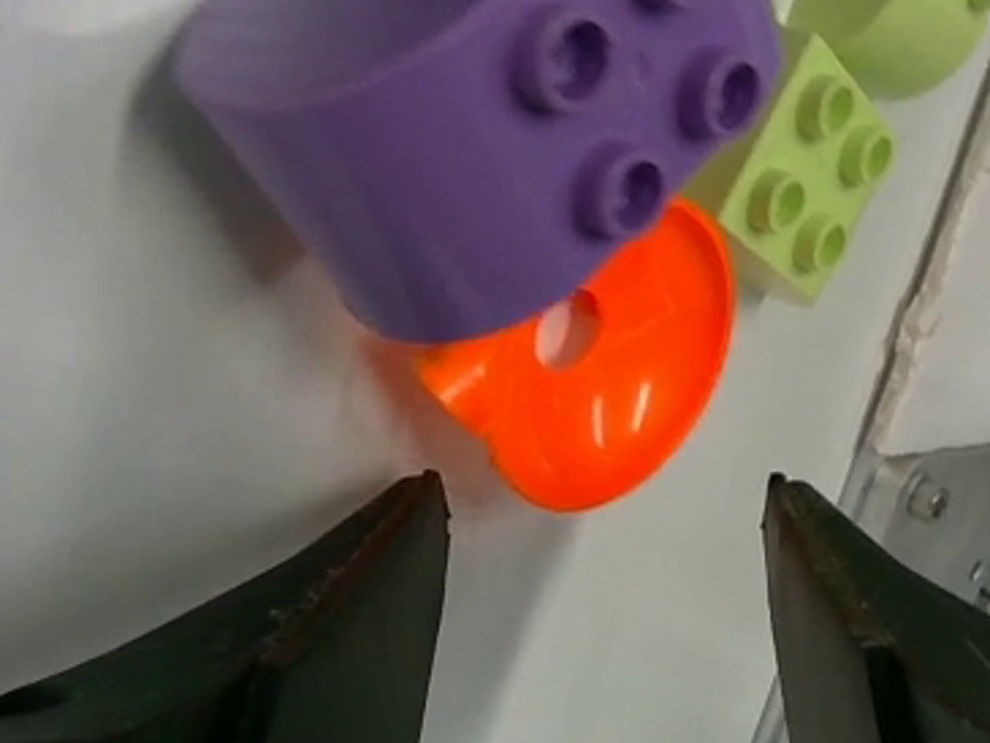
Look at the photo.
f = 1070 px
Input: which closer to fingertip, the orange round lego at 581,397 or the purple rounded lego at 473,71
Output: The orange round lego
